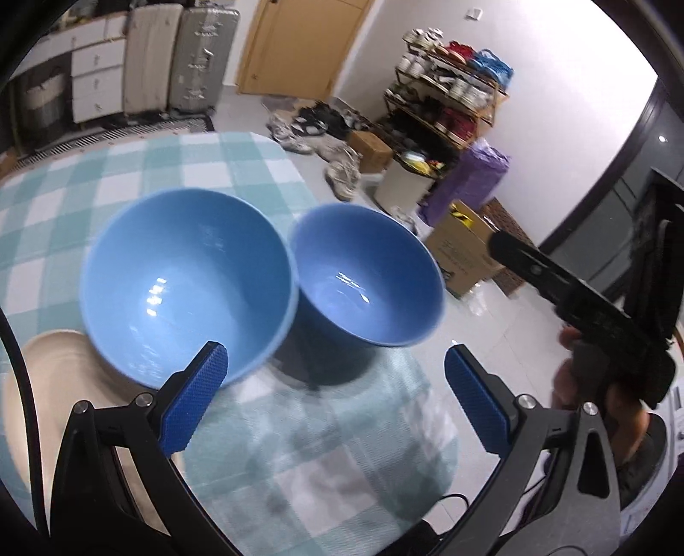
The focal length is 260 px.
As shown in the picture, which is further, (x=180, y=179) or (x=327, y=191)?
(x=327, y=191)

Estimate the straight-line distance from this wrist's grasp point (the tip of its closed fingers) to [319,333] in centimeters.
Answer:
19.9

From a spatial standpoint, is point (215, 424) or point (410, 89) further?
point (410, 89)

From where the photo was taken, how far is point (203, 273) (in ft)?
0.942

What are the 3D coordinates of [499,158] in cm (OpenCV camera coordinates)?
(96.3, -63.0, 120.9)

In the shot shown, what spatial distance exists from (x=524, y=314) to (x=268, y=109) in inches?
106.33

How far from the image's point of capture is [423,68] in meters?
1.348

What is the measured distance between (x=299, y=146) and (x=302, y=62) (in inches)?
50.30

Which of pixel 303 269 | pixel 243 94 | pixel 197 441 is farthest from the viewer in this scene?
pixel 243 94

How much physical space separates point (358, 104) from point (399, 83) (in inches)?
32.35

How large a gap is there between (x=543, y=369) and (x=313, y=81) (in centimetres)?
328.0

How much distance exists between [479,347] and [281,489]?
4.234 ft

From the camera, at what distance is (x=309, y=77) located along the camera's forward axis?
222.0 centimetres

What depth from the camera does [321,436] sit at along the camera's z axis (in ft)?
0.819

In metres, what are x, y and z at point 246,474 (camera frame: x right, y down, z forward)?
(-0.090, 0.214, 0.198)

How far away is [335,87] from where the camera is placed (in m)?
2.456

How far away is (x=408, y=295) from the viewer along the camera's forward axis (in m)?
0.349

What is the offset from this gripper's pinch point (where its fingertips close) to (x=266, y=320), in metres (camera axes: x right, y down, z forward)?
(-0.064, 0.016, 0.115)

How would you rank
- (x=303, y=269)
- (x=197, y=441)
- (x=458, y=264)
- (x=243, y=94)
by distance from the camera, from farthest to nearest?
(x=243, y=94) → (x=458, y=264) → (x=303, y=269) → (x=197, y=441)

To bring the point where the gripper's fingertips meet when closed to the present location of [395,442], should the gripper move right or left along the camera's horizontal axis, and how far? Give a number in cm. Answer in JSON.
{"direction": "right", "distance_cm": 7.7}

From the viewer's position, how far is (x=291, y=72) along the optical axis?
2085mm

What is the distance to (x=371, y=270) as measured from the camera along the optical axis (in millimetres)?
382

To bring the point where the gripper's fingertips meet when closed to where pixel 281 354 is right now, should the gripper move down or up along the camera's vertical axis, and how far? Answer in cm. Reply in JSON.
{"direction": "down", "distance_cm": 6.6}

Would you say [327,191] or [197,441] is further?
[327,191]

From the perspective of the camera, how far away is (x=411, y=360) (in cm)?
35.3

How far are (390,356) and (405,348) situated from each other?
0.105 ft

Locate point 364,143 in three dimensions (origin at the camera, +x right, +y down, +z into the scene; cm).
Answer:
(21.4, -86.0, 166.9)
